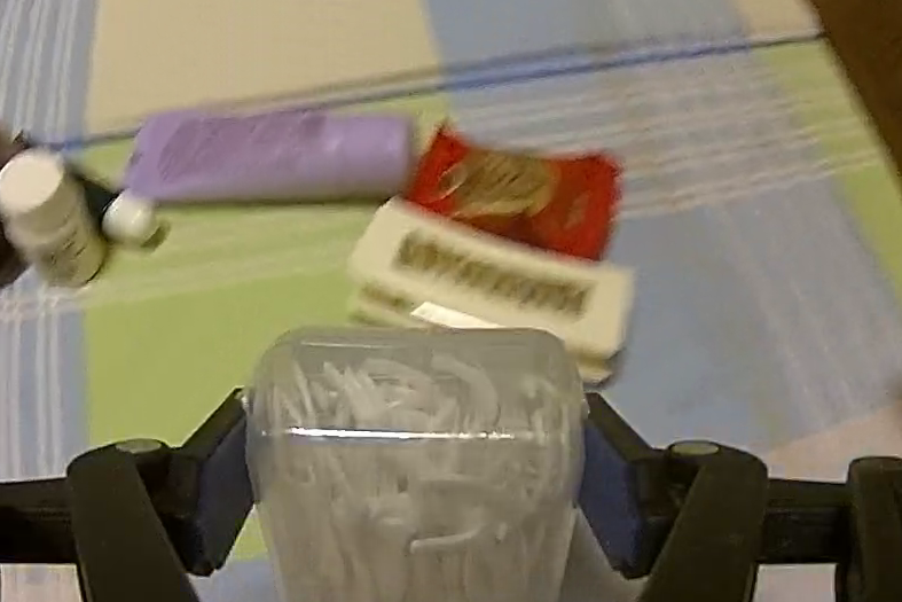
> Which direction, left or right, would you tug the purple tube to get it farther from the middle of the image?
left
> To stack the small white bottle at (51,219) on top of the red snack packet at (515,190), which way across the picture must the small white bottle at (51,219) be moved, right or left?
right
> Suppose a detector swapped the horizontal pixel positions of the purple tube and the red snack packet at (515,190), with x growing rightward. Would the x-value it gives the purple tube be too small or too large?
too large
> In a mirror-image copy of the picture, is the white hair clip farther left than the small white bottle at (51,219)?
yes
